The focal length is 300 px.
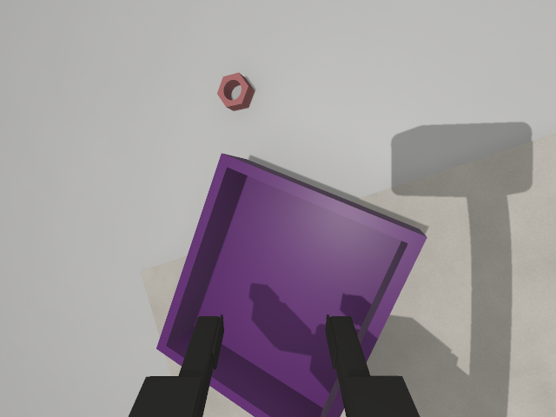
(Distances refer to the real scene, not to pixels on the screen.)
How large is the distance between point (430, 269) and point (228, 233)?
0.122m

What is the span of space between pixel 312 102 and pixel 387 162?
5.7cm

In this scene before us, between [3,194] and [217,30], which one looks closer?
[217,30]

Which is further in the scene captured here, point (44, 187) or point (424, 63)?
point (44, 187)

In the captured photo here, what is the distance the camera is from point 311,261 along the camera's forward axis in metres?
0.180

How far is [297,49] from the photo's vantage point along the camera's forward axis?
18.2cm

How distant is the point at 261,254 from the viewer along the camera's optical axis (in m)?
0.191

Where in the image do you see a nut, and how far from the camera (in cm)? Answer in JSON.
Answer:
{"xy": [228, 89], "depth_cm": 19.4}

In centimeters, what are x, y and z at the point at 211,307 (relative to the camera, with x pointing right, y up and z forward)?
(-4.6, -6.8, 20.6)

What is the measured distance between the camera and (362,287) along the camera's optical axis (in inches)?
6.73

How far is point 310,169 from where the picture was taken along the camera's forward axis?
7.22 inches

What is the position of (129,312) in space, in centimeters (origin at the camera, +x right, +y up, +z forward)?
(-11.8, -8.3, 23.8)

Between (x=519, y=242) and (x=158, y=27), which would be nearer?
(x=519, y=242)

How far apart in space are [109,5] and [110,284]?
0.715 feet

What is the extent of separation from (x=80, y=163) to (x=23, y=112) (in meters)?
0.083

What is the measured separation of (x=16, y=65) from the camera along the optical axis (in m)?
0.268

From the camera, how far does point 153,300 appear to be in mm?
226

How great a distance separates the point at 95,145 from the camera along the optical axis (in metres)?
0.242

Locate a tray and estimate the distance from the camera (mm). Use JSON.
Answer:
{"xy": [285, 286], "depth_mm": 187}
